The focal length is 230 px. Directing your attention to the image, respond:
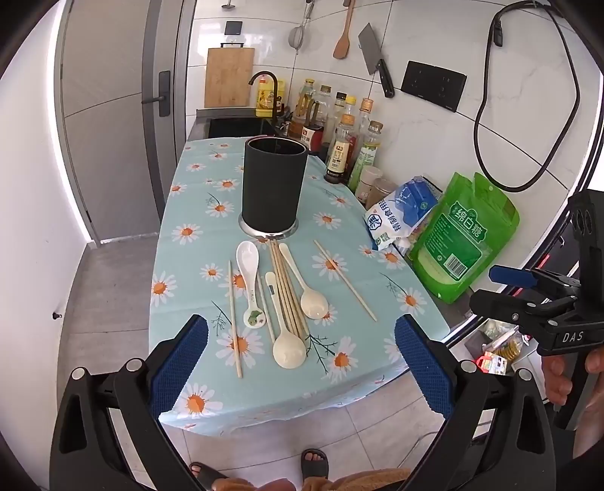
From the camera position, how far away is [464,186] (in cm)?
32.8

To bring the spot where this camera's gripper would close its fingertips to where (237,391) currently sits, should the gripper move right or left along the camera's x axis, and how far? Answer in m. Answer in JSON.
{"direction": "left", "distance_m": 0.077}

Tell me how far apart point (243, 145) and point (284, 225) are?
1.649ft

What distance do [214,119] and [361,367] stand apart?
1.282 m

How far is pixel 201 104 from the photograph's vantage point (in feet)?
3.369

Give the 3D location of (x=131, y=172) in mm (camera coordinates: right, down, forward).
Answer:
(-1105, -517, 1139)

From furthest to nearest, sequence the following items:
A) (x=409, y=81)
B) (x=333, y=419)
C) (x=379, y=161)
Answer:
(x=333, y=419) → (x=379, y=161) → (x=409, y=81)

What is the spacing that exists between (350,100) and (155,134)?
1155 millimetres

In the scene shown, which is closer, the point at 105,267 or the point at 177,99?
the point at 177,99

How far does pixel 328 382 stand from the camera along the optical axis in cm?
25.9

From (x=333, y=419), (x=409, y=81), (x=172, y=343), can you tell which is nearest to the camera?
(x=172, y=343)

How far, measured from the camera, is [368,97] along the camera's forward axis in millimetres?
557

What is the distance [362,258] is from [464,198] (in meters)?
0.225

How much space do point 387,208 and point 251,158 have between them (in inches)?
11.75

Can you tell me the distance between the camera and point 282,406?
24.5cm

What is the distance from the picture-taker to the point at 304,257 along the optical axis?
41.1 cm

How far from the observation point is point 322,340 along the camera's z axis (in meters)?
0.303

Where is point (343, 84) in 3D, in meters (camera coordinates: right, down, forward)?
(0.140, -0.587, 0.652)

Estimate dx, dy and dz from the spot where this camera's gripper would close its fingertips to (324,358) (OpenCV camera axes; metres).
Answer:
(0.028, 0.104, 0.153)

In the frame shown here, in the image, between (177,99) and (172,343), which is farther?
(177,99)

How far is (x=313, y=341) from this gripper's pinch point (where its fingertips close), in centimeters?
19.1

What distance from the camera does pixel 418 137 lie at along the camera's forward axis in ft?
1.432

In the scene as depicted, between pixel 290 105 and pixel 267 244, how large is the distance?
3.621 ft

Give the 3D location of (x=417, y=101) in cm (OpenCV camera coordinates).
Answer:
(26.0, -34.7, 40.4)

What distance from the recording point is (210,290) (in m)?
0.328

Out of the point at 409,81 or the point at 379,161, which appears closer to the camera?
the point at 409,81

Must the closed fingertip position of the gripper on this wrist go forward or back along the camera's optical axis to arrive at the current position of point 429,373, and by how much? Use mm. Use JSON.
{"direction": "back", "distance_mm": 58}
